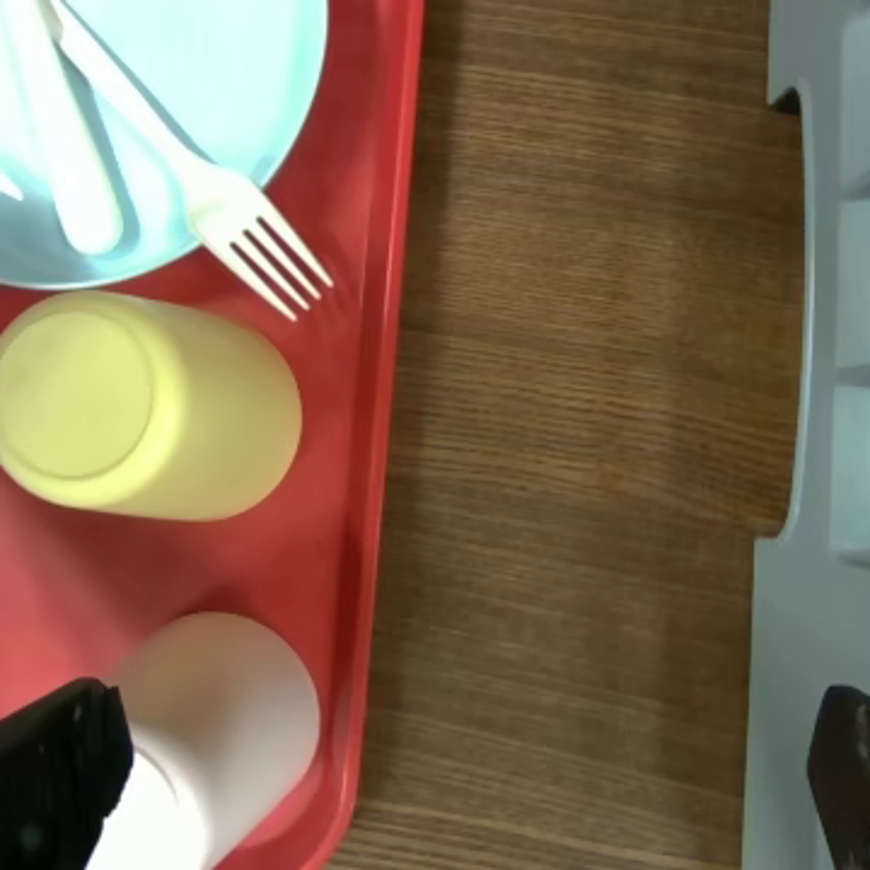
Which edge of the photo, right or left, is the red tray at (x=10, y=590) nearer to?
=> left
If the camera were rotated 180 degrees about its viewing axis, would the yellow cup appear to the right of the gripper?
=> yes
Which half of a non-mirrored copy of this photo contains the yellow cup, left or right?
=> left
